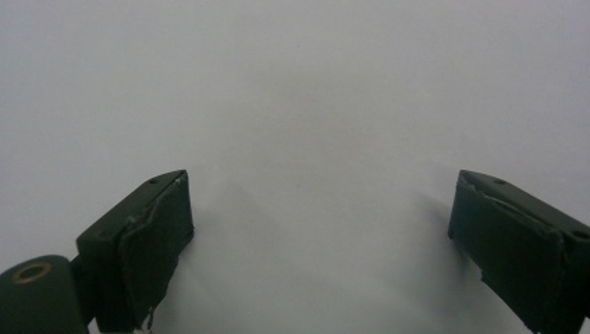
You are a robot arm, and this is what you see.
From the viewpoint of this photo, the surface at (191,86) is 136 mm away.
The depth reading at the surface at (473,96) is 134 mm.
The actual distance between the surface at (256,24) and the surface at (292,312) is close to 135 mm.
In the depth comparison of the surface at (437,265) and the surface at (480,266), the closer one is the surface at (480,266).
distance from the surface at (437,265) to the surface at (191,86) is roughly 125 mm
